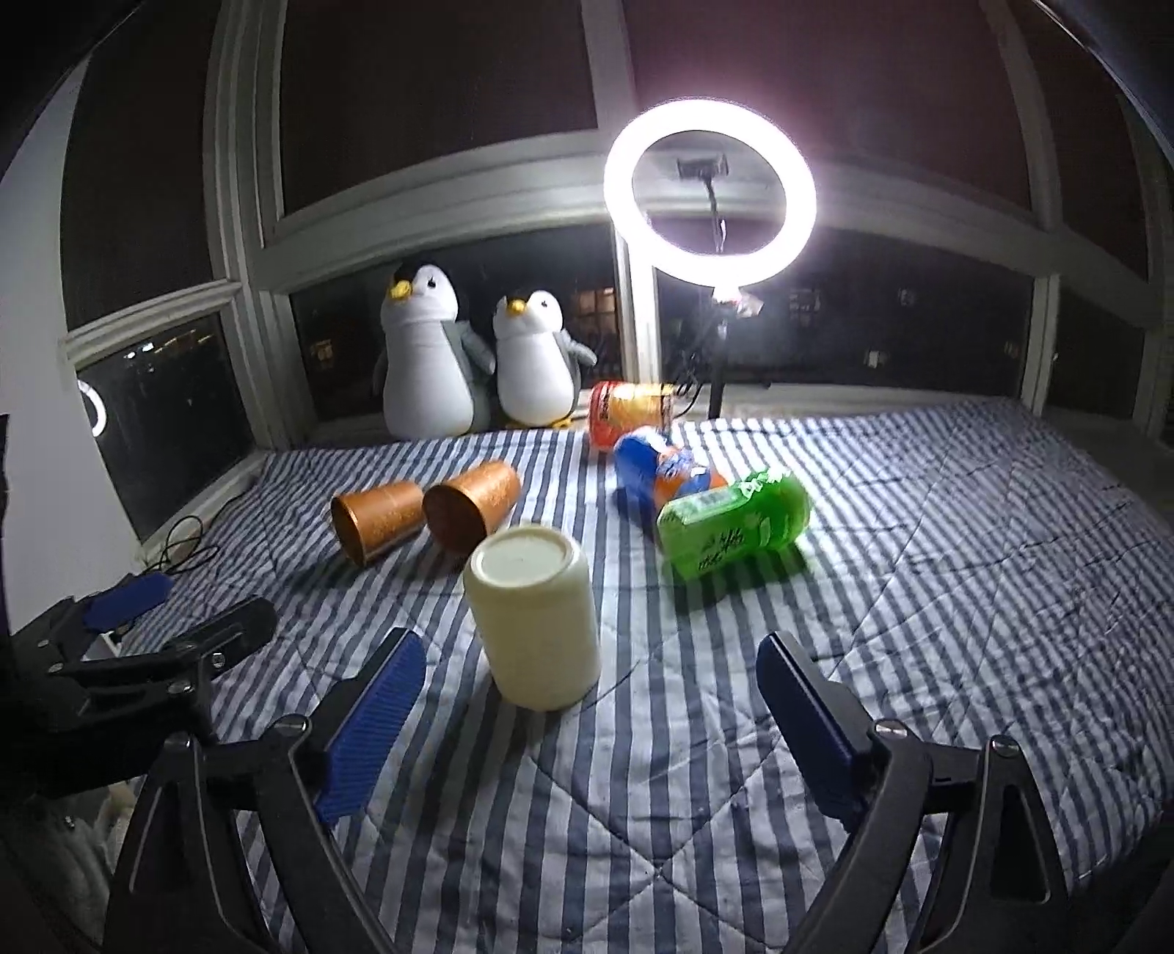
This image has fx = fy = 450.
**Question:** Please tell me the depth of the white cup as seen from the camera. (in centimeters)
**Answer:** 22.5 centimetres

**Question:** Work out how far the green bottle is from the camera's viewpoint. (in centimeters)
**Answer:** 32.8 centimetres

**Question:** Grasp planning: width of the white cup? (in centimeters)
**Answer:** 6.8 centimetres

